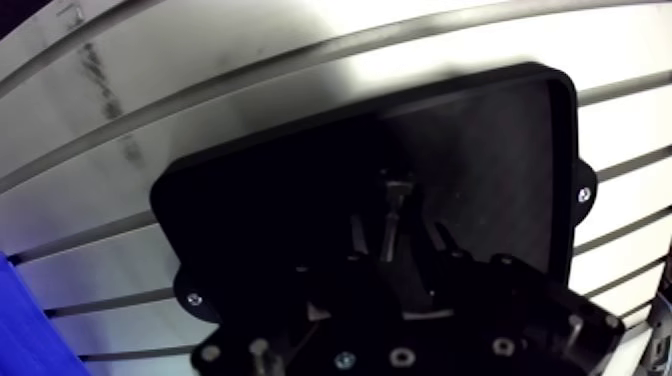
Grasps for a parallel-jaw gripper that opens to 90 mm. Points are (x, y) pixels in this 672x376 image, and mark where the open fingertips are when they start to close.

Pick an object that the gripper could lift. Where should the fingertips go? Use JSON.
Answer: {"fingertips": [[409, 137], [414, 62]]}

